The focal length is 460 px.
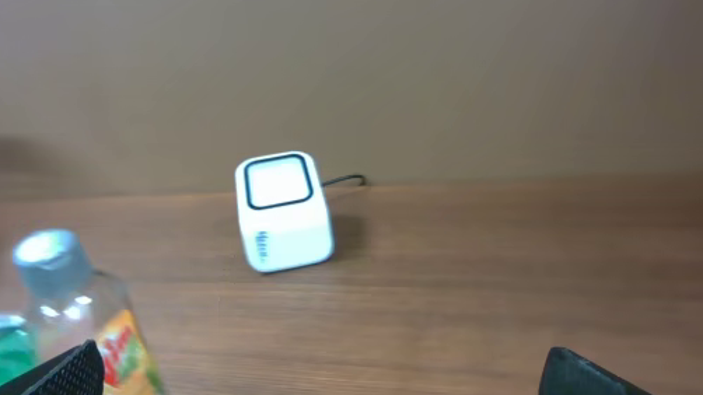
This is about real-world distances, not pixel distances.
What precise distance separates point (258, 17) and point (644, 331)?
519 mm

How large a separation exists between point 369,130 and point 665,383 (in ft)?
1.369

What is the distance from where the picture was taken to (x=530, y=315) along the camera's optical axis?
381 millimetres

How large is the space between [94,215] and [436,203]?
506 millimetres

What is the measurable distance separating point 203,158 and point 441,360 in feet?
1.559

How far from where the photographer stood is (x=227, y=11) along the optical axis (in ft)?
1.874

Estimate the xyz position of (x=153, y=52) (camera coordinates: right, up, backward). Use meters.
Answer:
(-0.273, 0.200, -0.608)

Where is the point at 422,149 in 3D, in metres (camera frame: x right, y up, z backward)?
(0.094, 0.065, -0.620)

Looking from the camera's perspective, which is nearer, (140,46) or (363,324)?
(363,324)

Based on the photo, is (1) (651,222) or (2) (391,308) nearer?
(2) (391,308)

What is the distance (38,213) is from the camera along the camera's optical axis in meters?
0.696

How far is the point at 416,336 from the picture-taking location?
37.0cm

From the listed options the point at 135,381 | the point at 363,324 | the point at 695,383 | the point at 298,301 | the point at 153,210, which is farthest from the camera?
the point at 153,210

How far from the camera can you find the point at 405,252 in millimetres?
485

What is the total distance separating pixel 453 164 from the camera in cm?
62.5

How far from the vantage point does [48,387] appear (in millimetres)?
73

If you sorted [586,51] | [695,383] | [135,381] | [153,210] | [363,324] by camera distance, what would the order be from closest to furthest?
[135,381]
[695,383]
[363,324]
[586,51]
[153,210]

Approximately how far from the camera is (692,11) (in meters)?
0.507

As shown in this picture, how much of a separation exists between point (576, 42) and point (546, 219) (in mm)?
206

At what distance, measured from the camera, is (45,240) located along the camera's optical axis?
223mm

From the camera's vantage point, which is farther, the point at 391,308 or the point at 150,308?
the point at 150,308

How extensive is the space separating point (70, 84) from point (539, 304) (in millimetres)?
682

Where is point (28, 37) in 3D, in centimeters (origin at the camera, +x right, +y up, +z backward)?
(-46.6, 23.2, -62.2)
